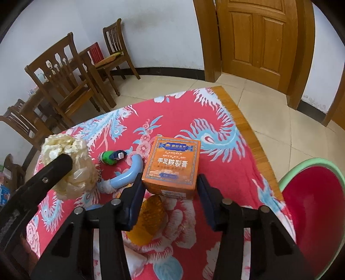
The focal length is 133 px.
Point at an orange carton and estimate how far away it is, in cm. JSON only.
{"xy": [173, 166], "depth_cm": 10.8}
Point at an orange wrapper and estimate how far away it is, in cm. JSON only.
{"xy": [151, 218], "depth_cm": 11.1}
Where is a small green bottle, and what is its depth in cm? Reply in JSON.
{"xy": [111, 157], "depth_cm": 17.4}
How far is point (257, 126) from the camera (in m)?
0.806
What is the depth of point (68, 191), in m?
0.092
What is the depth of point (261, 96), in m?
0.972
